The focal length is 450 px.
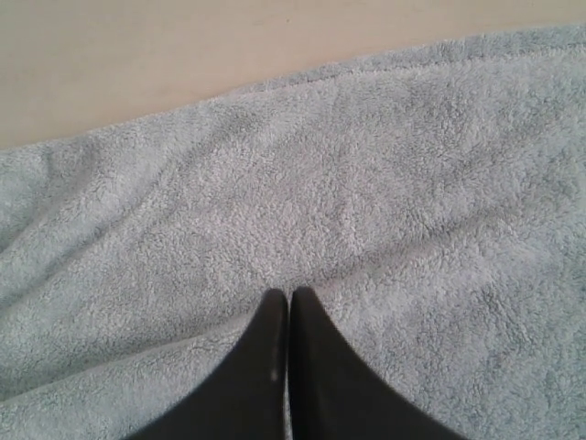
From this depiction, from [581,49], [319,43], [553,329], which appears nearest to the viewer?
[553,329]

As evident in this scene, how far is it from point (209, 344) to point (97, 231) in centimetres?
13.1

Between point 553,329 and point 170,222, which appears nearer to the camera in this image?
point 553,329

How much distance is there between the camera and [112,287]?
33.3 centimetres

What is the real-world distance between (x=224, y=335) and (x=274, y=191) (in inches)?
4.03

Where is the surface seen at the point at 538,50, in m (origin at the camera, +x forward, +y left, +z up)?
(0.297, -0.161, 0.097)

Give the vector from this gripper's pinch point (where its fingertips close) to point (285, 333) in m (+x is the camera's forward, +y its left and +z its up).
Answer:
(-0.027, 0.001, 0.005)

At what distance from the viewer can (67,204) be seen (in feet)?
1.206

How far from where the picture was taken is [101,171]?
1.207ft

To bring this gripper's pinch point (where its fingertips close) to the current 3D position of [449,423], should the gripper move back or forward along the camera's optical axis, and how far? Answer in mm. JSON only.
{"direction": "forward", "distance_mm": 126}

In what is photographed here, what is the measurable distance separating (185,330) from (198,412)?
255 millimetres

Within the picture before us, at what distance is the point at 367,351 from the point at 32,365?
0.800 ft

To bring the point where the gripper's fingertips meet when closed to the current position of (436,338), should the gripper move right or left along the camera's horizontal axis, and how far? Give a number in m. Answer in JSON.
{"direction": "right", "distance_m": 0.083}

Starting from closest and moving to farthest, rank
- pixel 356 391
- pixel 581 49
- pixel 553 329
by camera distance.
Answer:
pixel 356 391, pixel 553 329, pixel 581 49

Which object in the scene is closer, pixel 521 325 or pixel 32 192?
pixel 521 325

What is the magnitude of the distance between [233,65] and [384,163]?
151 millimetres

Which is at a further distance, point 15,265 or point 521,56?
point 15,265

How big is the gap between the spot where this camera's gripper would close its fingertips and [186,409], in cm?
5.7

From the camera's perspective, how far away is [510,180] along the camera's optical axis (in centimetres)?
27.7

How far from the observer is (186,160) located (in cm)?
34.9

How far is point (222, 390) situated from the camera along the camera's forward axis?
0.071 metres

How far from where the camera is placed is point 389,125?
1.017ft

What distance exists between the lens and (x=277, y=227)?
12.19 inches

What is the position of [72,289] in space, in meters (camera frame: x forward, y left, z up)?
(0.336, 0.161, -0.066)

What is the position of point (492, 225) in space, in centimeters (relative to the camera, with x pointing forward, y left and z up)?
(27.1, -12.0, -1.5)

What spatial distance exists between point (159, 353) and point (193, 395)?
258 mm

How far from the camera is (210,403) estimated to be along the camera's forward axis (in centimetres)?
6.7
